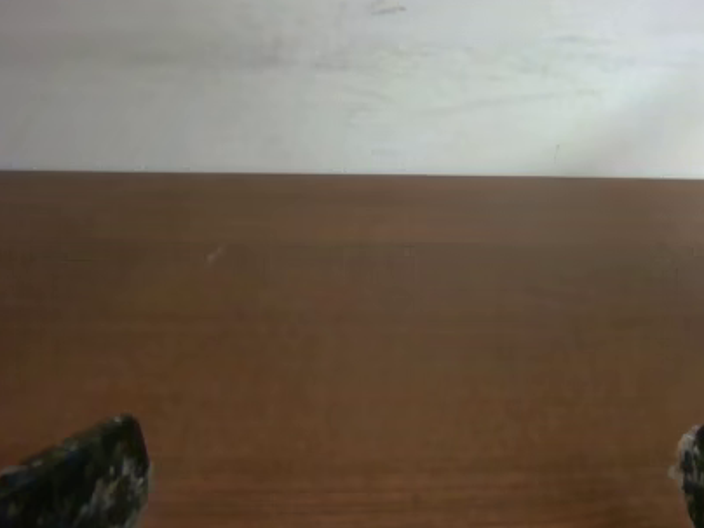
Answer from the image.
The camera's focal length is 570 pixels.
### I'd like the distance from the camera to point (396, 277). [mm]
450

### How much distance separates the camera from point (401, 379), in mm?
352

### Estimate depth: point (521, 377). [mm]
345

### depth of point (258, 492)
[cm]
29

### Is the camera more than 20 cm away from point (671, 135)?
Yes.

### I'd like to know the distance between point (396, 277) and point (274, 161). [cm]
26

